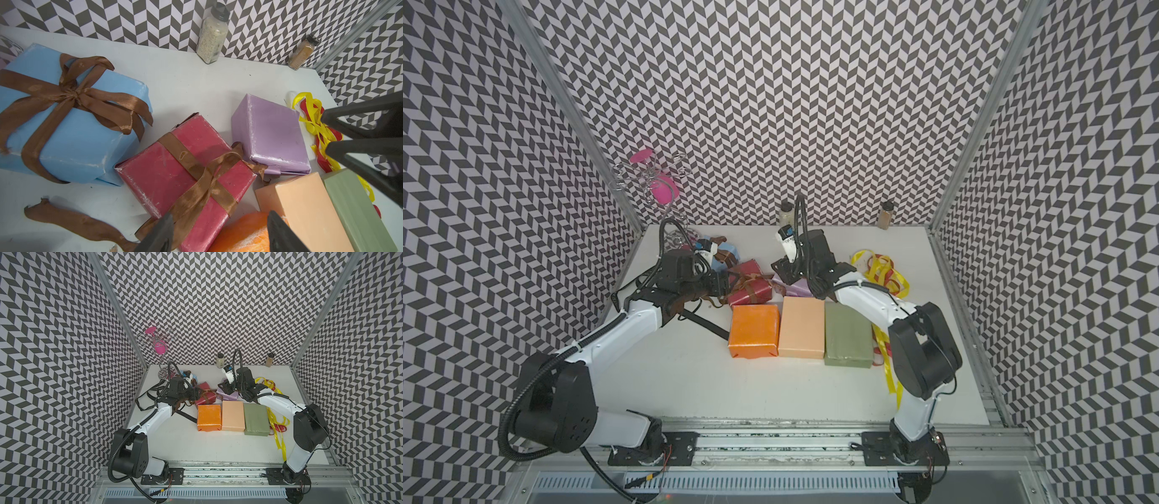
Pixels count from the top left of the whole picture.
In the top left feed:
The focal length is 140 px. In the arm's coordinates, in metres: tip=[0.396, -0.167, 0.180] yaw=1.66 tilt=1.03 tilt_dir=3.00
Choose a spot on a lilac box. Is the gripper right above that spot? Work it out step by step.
Lilac box: at (272, 130)
Spot straight below the gripper: (183, 213)
Offset right in the image ≈ 0.164 m
Offset up in the image ≈ 0.134 m
Image right, in the arm's axes = (cos(yaw), sin(yaw)) = (cos(1.66), sin(1.66)) = (-0.089, 0.996)
Image up, in the arm's axes = (-sin(yaw), cos(yaw)) = (-0.996, -0.089)
Move = offset right · image right + offset up · image up = 0.164 · (-0.089, 0.996) + 0.134 · (-0.996, -0.089) = (-0.148, 0.151) m
New position = tip + move = (0.396, -0.167) + (-0.148, 0.151) = (0.248, -0.016) m
Length of the move = √((-0.148)² + 0.151²) = 0.211 m
Lined up (within 0.02 m)? 0.211 ≥ 0.02, so no
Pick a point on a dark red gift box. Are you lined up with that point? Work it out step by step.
Dark red gift box: at (165, 174)
Spot straight below the gripper: (183, 213)
Offset right in the image ≈ -0.025 m
Offset up in the image ≈ 0.040 m
Image right, in the arm's axes = (cos(yaw), sin(yaw)) = (cos(1.66), sin(1.66)) = (-0.089, 0.996)
Image up, in the arm's axes = (-sin(yaw), cos(yaw)) = (-0.996, -0.089)
Move = offset right · image right + offset up · image up = -0.025 · (-0.089, 0.996) + 0.040 · (-0.996, -0.089) = (-0.038, -0.028) m
New position = tip + move = (0.396, -0.167) + (-0.038, -0.028) = (0.358, -0.195) m
Length of the move = √((-0.038)² + (-0.028)²) = 0.047 m
Lined up (within 0.02 m)? 0.047 ≥ 0.02, so no
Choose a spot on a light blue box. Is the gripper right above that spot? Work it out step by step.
Light blue box: at (88, 135)
Spot straight below the gripper: (183, 213)
Offset right in the image ≈ -0.118 m
Offset up in the image ≈ 0.074 m
Image right, in the arm's axes = (cos(yaw), sin(yaw)) = (cos(1.66), sin(1.66)) = (-0.089, 0.996)
Image up, in the arm's axes = (-sin(yaw), cos(yaw)) = (-0.996, -0.089)
Move = offset right · image right + offset up · image up = -0.118 · (-0.089, 0.996) + 0.074 · (-0.996, -0.089) = (-0.063, -0.124) m
New position = tip + move = (0.396, -0.167) + (-0.063, -0.124) = (0.333, -0.291) m
Length of the move = √((-0.063)² + (-0.124)²) = 0.139 m
Lined up (within 0.02 m)? 0.139 ≥ 0.02, so no
